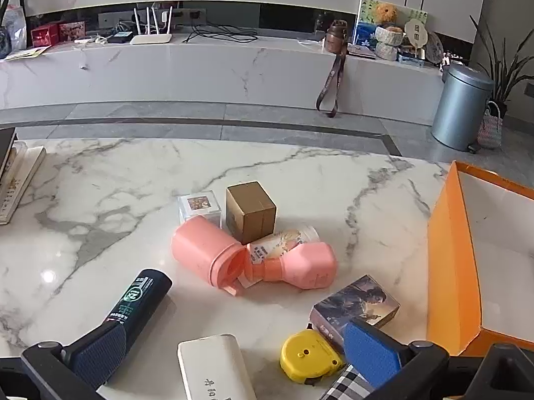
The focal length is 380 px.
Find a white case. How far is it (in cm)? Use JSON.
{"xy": [219, 382], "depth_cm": 30.5}
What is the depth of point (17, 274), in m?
0.417
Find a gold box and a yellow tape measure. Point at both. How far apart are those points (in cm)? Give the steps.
Gold box: at (249, 211), depth ≈ 43.5 cm
Yellow tape measure: at (306, 354), depth ≈ 33.9 cm
Offset across the image ≈ 14.9 cm
Depth offset = 43.5 − 33.9 = 9.6 cm
Total distance = √(offset across the image² + depth offset²) = √(14.9² + 9.6²) = 17.7 cm
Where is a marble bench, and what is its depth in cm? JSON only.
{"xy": [112, 181], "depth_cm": 57.2}
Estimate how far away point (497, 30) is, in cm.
154.4
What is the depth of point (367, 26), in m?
1.653
